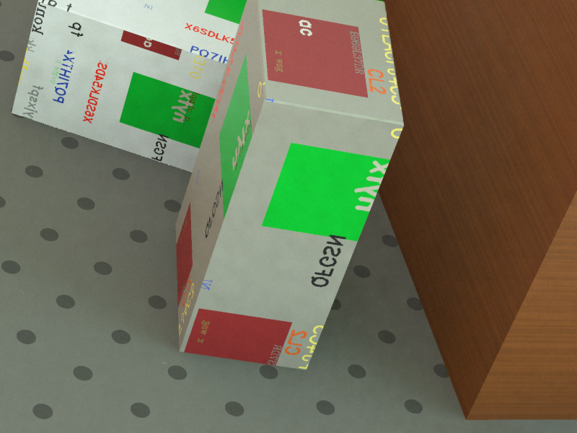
Question: Compute the depth of the box near x=285, y=177 in camera coordinates. Give it in cm. Tell me briefly.
Answer: The camera is 95.7 centimetres from the box near x=285, y=177.

Question: What's the distance from my viewpoint to pixel x=524, y=415? Give it in cm. Tell me briefly.
Answer: 106.0 centimetres or so.

Question: Tell me how far into the scene pixel x=490, y=247 sits, measured from the camera. Give it in cm. Tell me briefly.
Answer: Depth: 103.1 centimetres.

